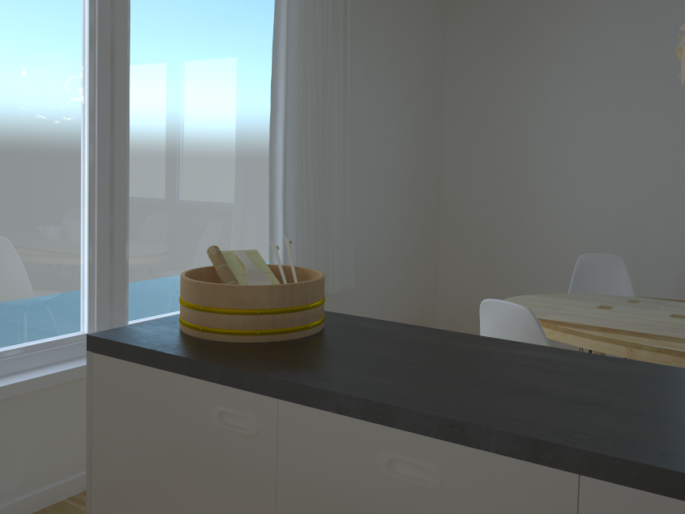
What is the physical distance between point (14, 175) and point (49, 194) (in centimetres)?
17

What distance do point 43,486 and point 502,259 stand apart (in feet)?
11.6

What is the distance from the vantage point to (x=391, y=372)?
150 centimetres

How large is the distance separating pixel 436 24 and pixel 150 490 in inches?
175

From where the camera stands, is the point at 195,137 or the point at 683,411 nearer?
the point at 683,411

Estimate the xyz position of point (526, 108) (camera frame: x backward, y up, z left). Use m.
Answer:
(-5.14, 1.09, -1.35)

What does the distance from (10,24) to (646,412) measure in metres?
2.56

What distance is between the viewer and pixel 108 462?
5.80 ft

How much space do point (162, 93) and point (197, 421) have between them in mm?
2128

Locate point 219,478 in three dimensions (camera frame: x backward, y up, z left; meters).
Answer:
(-1.56, -0.47, 0.26)

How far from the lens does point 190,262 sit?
11.7 feet

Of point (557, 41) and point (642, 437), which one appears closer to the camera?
point (642, 437)

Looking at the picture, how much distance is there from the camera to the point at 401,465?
1.31 metres

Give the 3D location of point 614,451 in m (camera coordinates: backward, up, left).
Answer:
(-1.10, -0.30, -0.42)

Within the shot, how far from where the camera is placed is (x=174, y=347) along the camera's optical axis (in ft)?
5.49

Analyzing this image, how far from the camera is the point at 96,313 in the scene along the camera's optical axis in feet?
10.2

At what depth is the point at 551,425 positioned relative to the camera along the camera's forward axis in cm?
121

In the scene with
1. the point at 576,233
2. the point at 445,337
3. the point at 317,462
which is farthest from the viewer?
the point at 576,233

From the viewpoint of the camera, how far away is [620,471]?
42.4 inches

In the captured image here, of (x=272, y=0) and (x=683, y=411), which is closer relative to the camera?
(x=683, y=411)

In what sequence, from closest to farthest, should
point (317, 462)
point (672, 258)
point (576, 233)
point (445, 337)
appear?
point (317, 462)
point (445, 337)
point (672, 258)
point (576, 233)

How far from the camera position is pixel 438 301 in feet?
18.7

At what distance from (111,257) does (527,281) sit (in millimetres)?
3185
